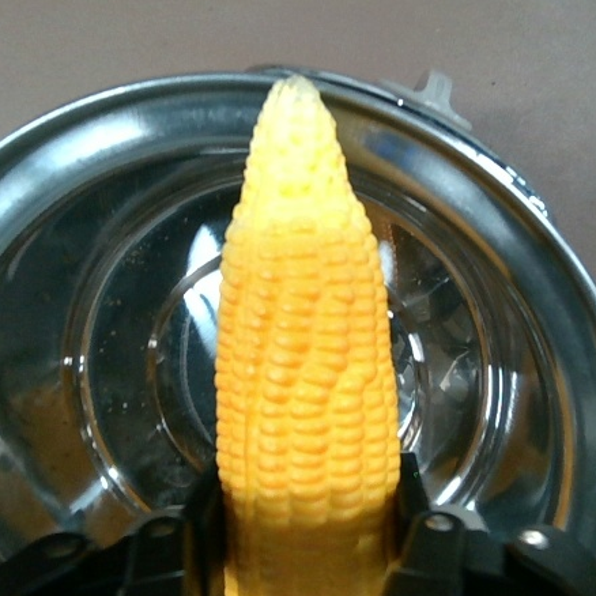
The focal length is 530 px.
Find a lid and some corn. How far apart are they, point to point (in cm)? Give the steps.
Lid: at (67, 276), depth ≈ 19.2 cm
Corn: at (309, 447), depth ≈ 12.7 cm
Gap in the image plane ≈ 10.3 cm
Depth gap = 19.2 − 12.7 = 6.5 cm
Distance = √(gap in the image plane² + depth gap²) = √(10.3² + 6.5²) = 12.2 cm
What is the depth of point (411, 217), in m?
0.164
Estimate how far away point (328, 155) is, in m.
0.124
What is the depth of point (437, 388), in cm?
21.8
